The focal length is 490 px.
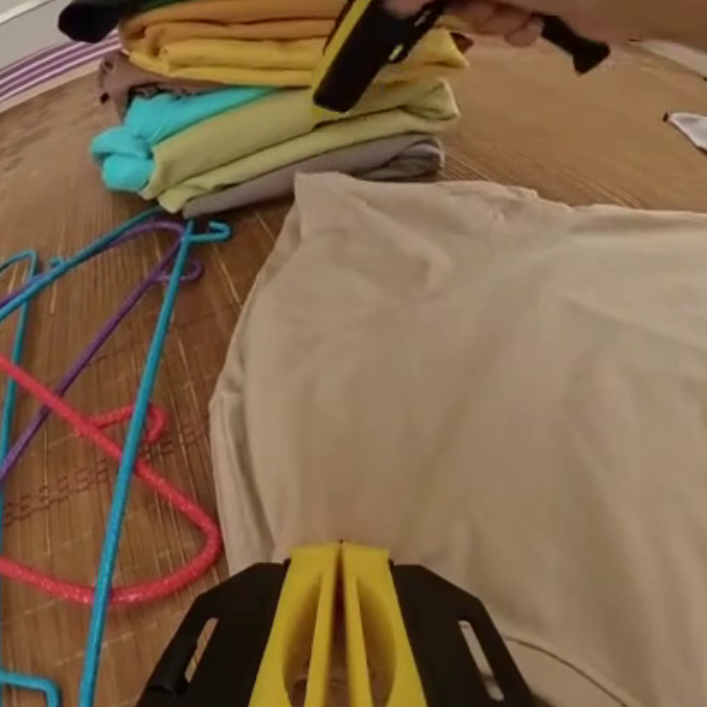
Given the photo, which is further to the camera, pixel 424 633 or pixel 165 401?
pixel 165 401

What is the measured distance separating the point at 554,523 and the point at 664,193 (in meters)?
0.424

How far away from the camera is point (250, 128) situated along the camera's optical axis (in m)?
0.355

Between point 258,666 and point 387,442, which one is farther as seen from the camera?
point 387,442

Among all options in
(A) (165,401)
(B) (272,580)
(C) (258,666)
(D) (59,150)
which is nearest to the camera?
(C) (258,666)

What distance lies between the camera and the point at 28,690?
13.7 centimetres

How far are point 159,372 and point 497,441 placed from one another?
0.607 feet

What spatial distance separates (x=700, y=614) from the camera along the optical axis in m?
0.123

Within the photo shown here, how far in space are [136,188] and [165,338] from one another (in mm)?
170

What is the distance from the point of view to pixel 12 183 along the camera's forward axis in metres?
0.669

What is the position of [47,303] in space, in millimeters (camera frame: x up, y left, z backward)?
(56, 233, -348)

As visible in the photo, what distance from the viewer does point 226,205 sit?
379 millimetres

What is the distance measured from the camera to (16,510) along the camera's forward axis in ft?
0.676

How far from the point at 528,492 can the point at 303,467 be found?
0.283 feet

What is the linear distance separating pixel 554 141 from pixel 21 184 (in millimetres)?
701

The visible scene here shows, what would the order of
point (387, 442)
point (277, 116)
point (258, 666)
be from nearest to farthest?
point (258, 666), point (387, 442), point (277, 116)

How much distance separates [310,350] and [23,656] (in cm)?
19.0

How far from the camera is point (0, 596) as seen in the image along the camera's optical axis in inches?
6.70

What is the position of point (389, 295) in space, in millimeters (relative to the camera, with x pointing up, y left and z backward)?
(31, -18, -259)

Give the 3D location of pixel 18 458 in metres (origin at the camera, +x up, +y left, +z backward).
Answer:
(-0.039, 0.170, -0.211)

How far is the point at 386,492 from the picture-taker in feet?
0.567

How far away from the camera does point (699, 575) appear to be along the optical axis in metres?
0.133

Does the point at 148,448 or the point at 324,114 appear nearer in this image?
the point at 148,448
